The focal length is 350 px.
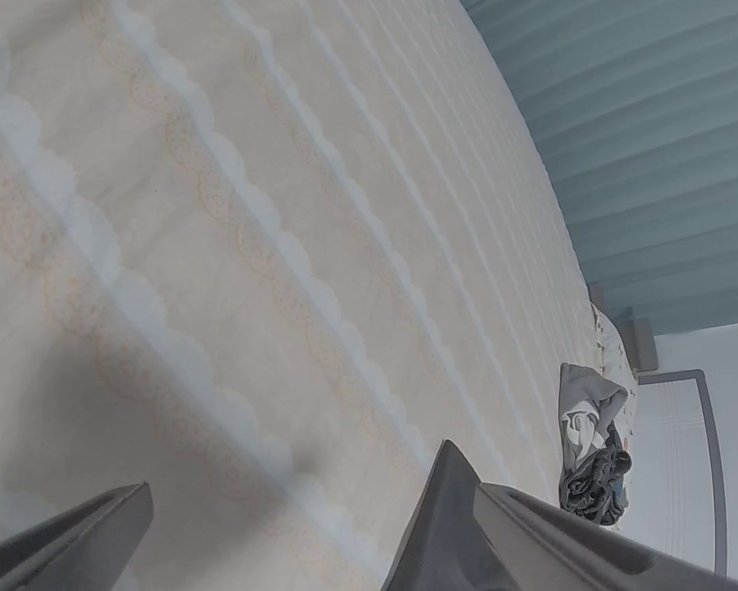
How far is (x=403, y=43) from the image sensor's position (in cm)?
38.0

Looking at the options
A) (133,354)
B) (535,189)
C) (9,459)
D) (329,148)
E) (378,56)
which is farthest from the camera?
(535,189)

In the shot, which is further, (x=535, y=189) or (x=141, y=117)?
(x=535, y=189)

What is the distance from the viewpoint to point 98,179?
4.01 inches

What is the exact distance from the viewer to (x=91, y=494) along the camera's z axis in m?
0.079

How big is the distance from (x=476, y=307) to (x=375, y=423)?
0.190 meters

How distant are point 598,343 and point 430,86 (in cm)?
121.0

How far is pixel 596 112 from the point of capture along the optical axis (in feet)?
3.987

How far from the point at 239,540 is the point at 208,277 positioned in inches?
4.28

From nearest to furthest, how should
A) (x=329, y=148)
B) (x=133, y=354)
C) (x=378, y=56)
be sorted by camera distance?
1. (x=133, y=354)
2. (x=329, y=148)
3. (x=378, y=56)

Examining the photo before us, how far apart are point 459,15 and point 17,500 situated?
1182 mm

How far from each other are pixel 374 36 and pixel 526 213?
18.06 inches

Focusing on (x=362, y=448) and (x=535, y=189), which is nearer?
(x=362, y=448)

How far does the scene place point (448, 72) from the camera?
1.620ft

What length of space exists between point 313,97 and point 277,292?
141mm

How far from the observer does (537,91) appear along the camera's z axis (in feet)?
4.169

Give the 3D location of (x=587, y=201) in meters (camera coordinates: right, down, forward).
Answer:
(0.964, -0.416, 1.430)

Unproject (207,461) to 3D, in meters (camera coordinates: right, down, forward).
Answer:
(-0.059, 0.062, 0.114)

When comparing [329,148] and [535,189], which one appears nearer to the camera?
[329,148]

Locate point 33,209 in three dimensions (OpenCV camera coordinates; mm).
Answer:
(-108, -31, 82)

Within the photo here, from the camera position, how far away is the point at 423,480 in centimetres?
22.2

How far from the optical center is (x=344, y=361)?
18.4 cm

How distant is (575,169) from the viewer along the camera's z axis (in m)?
1.380
